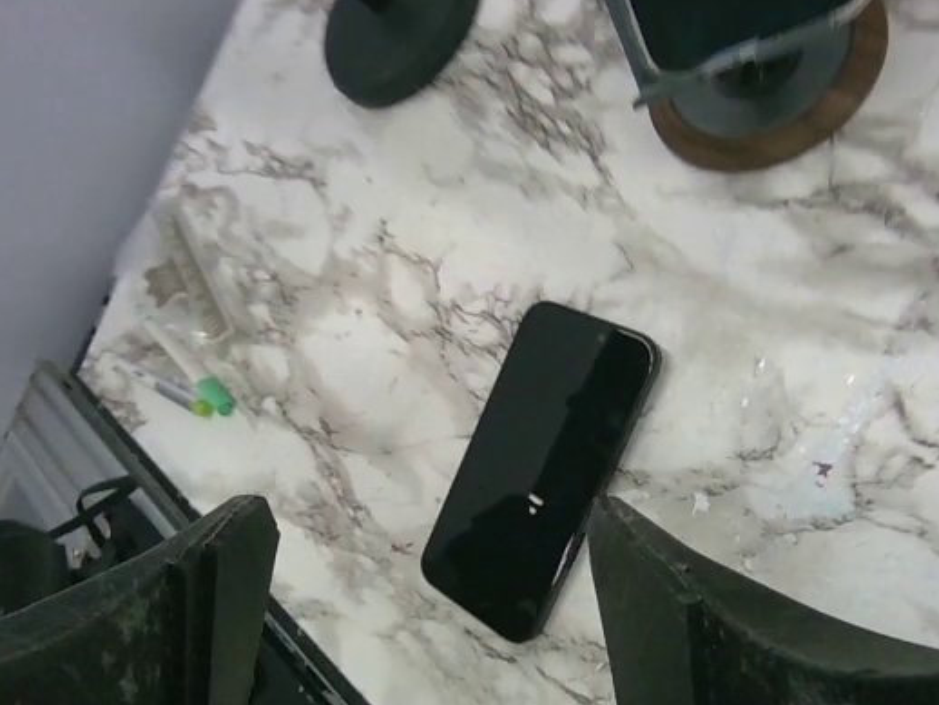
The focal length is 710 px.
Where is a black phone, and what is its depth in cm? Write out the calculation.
Location: (577, 376)
Edge pixels: (471, 613), (601, 320)
Size in pixels = √((601 − 471)² + (613 − 320)²) = 321 px
Physical size ≈ 14.6 cm
Depth = focal length × physical size / size in pixels = 710 × 14.6 / 321 = 32.3 cm
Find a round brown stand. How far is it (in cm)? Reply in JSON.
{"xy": [782, 144], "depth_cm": 28.4}
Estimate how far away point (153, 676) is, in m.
0.091
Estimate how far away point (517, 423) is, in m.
0.329
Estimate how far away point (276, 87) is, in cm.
49.1
